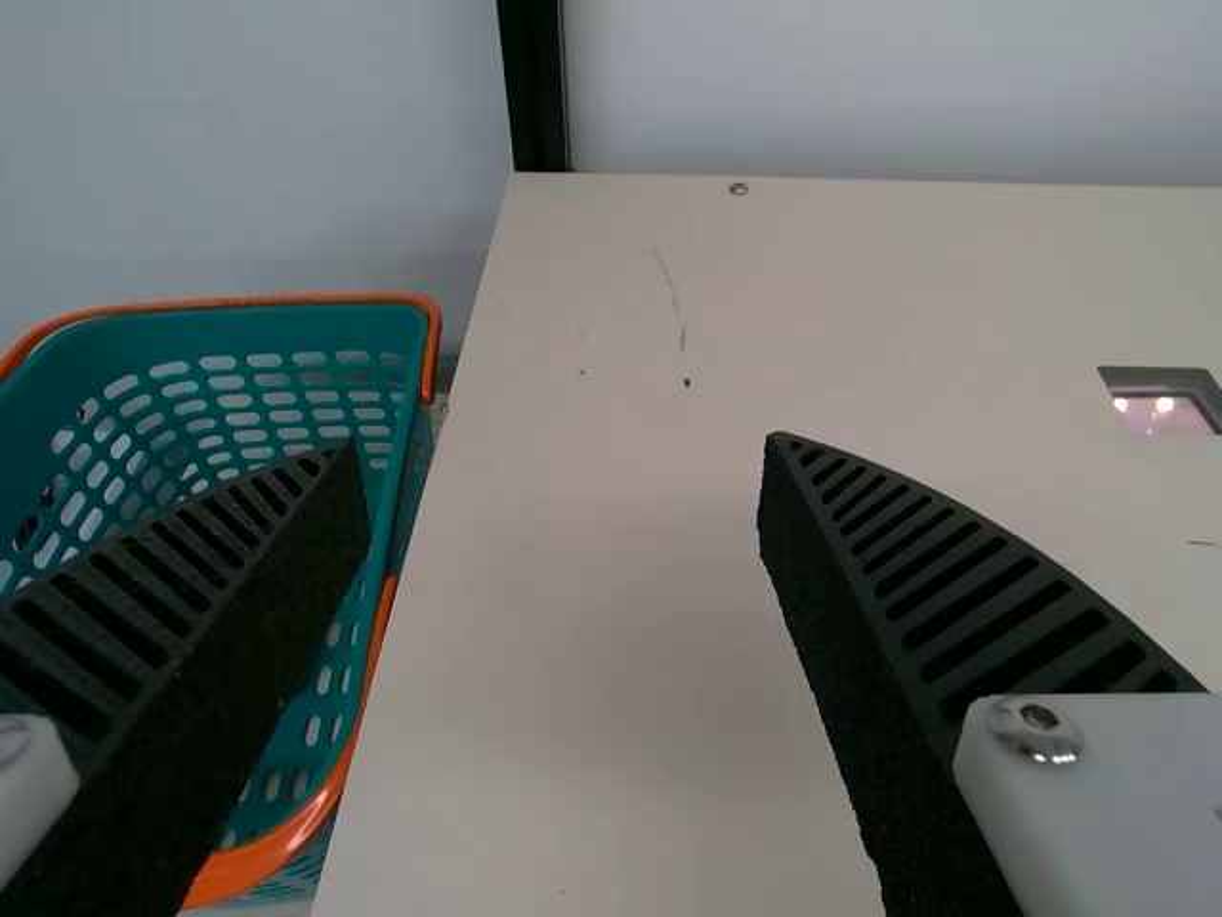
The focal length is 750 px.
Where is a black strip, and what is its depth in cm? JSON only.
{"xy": [537, 81], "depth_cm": 51.8}
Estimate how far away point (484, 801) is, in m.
0.27
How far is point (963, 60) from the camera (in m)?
0.53
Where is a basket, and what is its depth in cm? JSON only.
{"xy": [149, 402], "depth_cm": 56.3}
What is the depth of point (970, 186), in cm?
53.9
